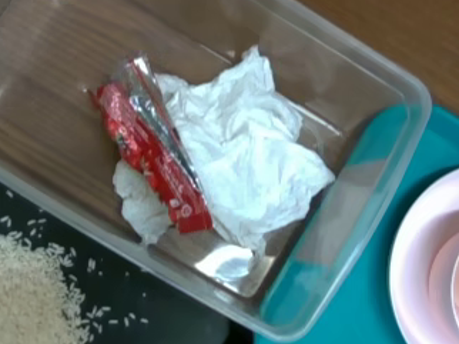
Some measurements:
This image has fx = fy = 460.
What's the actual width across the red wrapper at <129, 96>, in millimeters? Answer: ~40 mm
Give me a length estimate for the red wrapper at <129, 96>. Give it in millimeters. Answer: ~121 mm
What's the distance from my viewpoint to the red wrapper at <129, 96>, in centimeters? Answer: ~32.2 cm
